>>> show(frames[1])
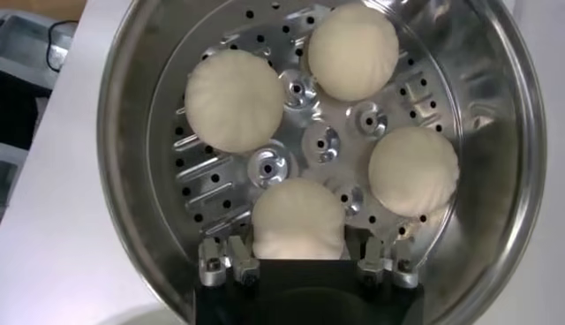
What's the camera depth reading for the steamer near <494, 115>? Depth: 22.1 centimeters.
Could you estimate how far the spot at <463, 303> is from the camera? Its depth is about 18.7 centimeters.
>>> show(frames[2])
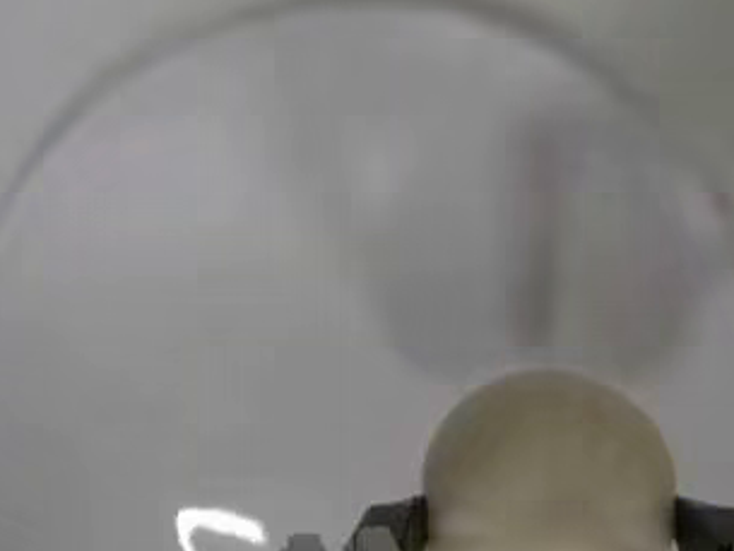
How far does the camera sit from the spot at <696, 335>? I'd say 33.1 centimeters.
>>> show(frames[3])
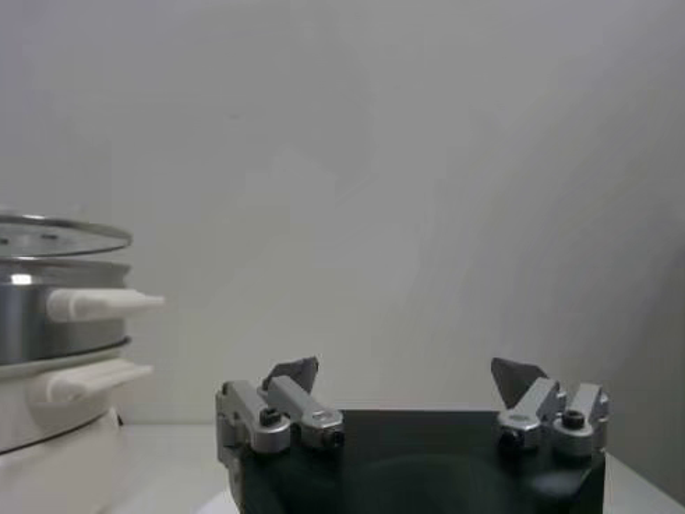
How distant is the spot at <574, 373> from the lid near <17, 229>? ~67.9 centimeters
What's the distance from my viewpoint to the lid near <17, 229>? I'd estimate 32.8 centimeters.
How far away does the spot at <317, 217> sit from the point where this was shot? Roughly 69.7 centimeters from the viewpoint.
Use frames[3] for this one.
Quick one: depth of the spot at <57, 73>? 74.2 centimeters or so.
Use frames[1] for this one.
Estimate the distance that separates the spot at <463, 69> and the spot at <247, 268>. Around 23.2 centimeters.
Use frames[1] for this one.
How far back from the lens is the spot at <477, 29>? 22.0 centimeters, roughly.
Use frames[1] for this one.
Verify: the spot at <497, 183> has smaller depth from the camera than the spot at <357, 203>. yes
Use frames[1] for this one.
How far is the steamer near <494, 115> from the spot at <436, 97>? Somewhere around 5.2 centimeters.
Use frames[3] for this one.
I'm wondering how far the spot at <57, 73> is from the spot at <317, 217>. I get 45.2 centimeters.
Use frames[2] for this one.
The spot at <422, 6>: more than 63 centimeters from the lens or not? no
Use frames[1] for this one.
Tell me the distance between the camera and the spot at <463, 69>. I'd estimate 24.1 centimeters.
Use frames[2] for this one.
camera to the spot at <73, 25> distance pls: Close to 35.4 centimeters.
